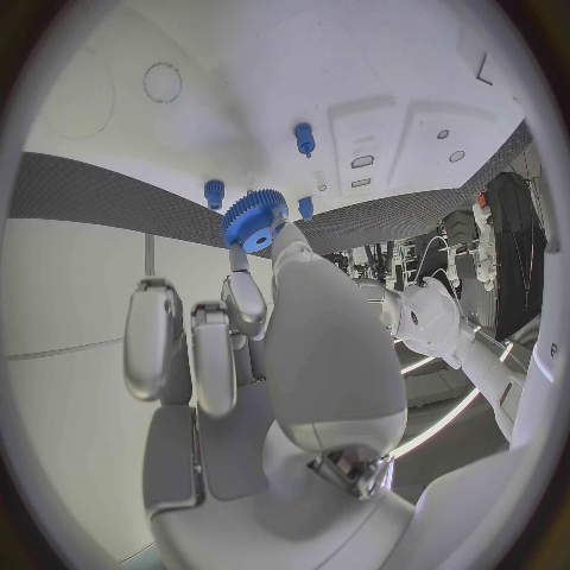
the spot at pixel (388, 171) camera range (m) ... 0.143
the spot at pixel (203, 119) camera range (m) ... 0.080
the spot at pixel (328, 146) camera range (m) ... 0.122
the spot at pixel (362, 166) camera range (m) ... 0.138
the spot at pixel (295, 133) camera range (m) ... 0.108
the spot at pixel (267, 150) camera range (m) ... 0.123
